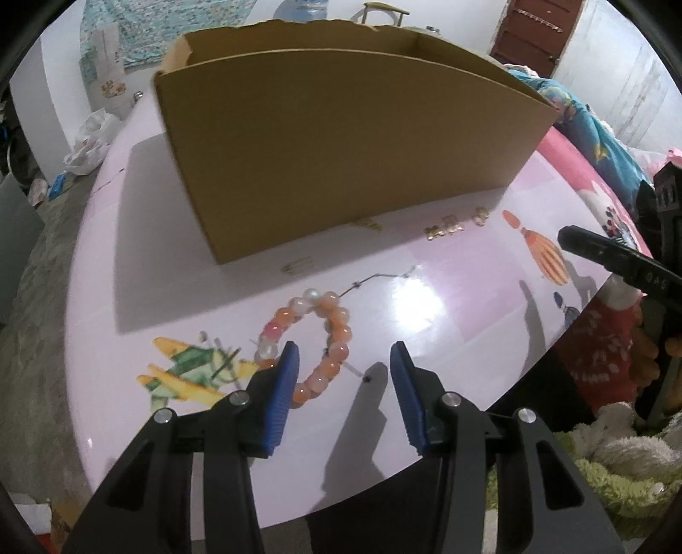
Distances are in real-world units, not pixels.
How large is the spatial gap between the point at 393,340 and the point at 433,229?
0.302 feet

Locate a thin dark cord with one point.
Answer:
[356, 284]

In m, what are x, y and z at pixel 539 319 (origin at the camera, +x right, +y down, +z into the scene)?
(0.154, 0.025, 0.161)

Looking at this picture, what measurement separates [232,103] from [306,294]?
0.342ft

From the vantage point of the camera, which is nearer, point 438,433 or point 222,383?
point 438,433

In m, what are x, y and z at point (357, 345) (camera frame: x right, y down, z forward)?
(0.009, 0.031, 0.137)

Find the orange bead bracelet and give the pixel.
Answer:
(318,341)

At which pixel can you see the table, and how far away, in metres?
(448,315), 0.152 metres

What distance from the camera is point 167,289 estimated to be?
13.4 cm

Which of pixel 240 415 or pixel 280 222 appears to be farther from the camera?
pixel 280 222

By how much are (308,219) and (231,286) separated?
0.195 ft

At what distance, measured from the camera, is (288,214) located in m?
0.139

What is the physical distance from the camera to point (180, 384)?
4.41 inches

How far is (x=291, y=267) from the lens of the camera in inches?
6.01

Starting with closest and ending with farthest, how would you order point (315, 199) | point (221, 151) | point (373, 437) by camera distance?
point (221, 151), point (373, 437), point (315, 199)

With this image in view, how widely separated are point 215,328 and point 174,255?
0.200ft

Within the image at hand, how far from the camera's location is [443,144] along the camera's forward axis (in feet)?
0.451

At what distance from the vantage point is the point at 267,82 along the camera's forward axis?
67mm

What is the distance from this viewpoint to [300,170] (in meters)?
0.115

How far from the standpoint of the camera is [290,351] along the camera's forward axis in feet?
0.364

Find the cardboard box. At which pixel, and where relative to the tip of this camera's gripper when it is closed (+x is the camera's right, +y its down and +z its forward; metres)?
(341,141), offset (0.000, -0.102, -0.022)
